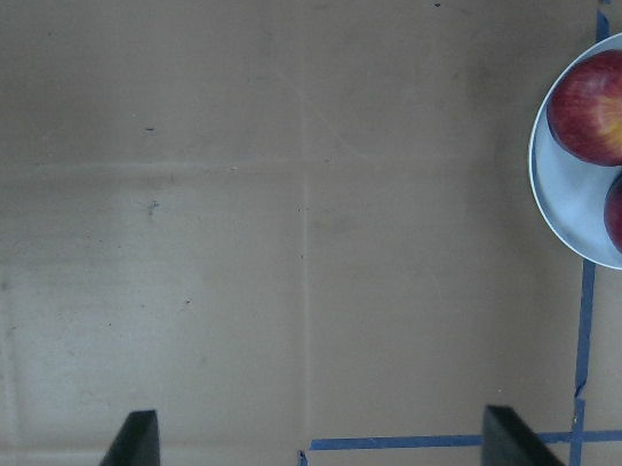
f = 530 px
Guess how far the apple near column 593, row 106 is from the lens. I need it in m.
0.342
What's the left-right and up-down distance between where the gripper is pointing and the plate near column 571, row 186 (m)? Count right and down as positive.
[+0.214, -0.066]
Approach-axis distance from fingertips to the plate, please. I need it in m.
0.263
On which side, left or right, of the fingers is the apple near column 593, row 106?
right
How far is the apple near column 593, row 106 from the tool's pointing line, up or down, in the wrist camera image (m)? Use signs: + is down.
-0.119
